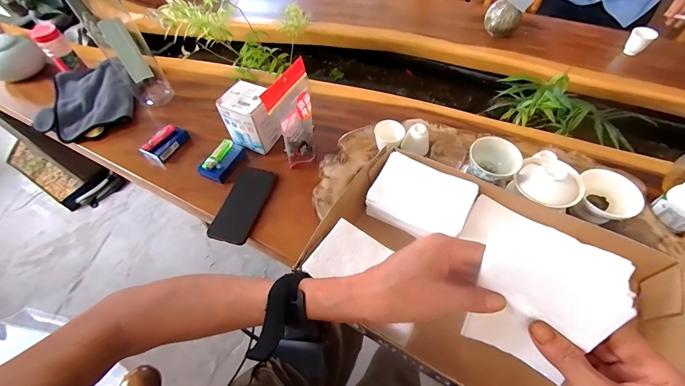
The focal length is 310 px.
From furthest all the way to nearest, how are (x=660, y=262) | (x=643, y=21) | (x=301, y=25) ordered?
(x=643, y=21), (x=301, y=25), (x=660, y=262)

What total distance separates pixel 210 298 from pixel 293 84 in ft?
1.257

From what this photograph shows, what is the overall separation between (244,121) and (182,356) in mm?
954

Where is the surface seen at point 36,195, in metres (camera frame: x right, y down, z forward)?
(-1.517, 0.012, 1.514)

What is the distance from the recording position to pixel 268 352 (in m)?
0.249

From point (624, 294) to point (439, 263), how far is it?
0.396ft

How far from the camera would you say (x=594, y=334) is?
230 mm

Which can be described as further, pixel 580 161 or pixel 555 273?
pixel 580 161

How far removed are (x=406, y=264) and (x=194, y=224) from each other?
52.15 inches

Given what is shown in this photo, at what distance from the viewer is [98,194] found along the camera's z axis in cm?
150.0

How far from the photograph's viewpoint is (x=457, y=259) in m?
0.280

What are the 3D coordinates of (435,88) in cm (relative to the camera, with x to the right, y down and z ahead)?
(28.3, -31.8, 93.3)

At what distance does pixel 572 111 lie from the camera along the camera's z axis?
0.690 metres

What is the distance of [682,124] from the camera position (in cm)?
73.3

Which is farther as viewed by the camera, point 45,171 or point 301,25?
point 45,171

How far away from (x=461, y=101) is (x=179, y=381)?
50.76 inches

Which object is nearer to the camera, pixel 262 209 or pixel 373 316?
pixel 373 316

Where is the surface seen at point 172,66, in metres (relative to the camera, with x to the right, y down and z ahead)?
(-0.468, -0.346, 0.840)

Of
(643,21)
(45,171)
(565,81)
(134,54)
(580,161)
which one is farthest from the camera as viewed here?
(45,171)

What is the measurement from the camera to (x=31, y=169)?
1.543m

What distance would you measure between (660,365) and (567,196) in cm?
27.0

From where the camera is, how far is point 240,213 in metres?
0.566

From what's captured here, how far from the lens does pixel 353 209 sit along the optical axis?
48.8cm
